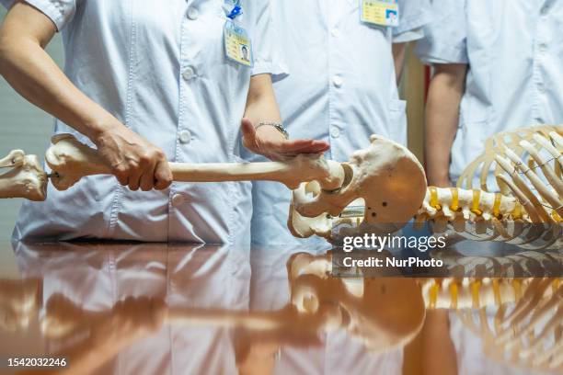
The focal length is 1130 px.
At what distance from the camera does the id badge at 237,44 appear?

200 cm

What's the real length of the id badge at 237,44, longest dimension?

9 cm

